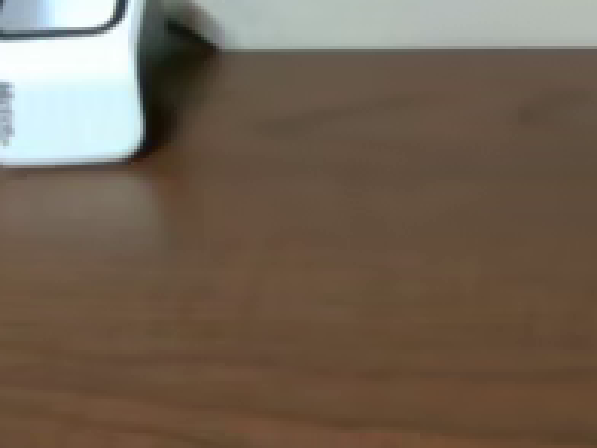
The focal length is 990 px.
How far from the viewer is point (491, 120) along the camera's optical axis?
0.525 meters

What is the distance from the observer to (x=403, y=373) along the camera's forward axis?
1.193ft

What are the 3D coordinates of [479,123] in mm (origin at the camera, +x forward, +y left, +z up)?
(523, -98, 54)

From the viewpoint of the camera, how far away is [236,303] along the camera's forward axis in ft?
1.349

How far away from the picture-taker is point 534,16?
586mm

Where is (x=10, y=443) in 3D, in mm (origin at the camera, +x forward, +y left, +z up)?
(356, 98, -75)

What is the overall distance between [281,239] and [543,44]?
24.4 centimetres

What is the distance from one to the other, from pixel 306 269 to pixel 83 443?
12.0 cm

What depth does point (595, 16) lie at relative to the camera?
0.578 meters

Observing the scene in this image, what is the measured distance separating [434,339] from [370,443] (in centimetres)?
5.8

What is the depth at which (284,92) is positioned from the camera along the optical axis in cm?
57.8

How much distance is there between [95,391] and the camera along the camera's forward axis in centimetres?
37.3

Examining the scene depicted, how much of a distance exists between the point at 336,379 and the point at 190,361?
57 mm

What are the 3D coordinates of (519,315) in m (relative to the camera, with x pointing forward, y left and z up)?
(0.384, -0.088, -0.036)

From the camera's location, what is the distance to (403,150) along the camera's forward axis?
50.4 centimetres

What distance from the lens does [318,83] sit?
1.910 feet
